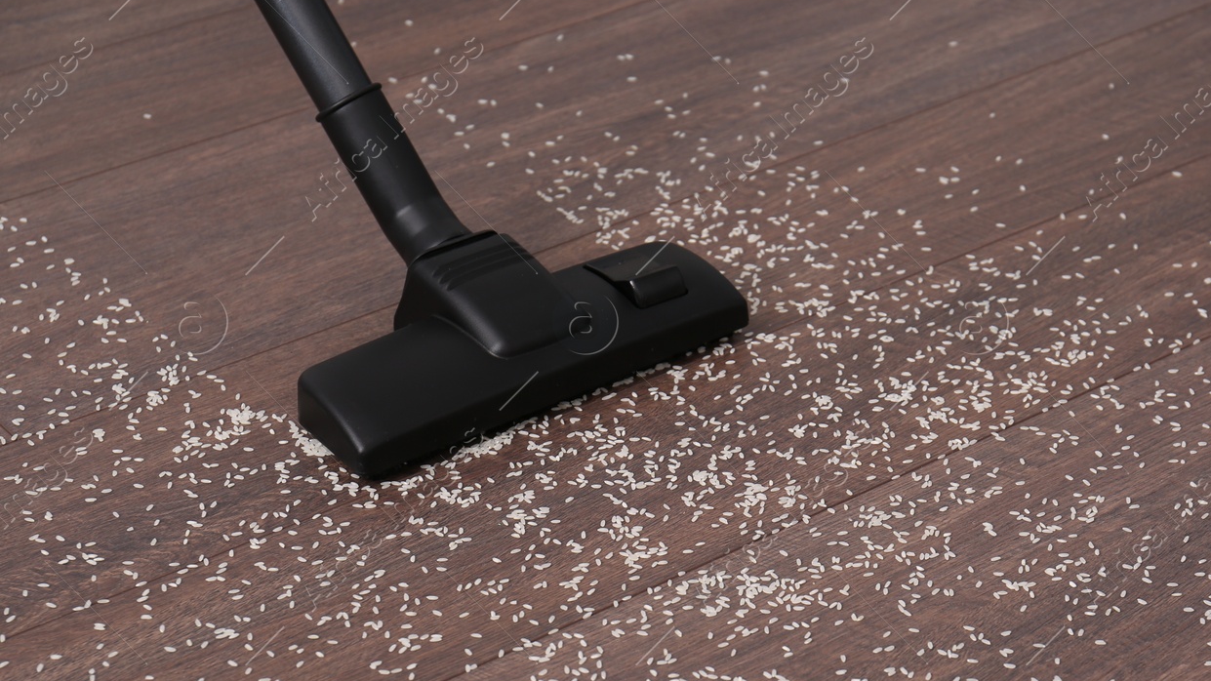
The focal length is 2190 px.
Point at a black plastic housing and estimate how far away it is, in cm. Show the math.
Location: (499, 390)
Edges: (308, 428), (739, 294)
Size in pixels = √((739 − 308)² + (428 − 294)²) = 451 px
Actual size ≈ 26.0 cm
Depth = focal length × actual size / size in pixels = 2190 × 26.0 / 451 = 126.3 cm
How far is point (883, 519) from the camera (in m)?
1.227
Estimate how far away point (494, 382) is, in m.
1.257
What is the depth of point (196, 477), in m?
1.242
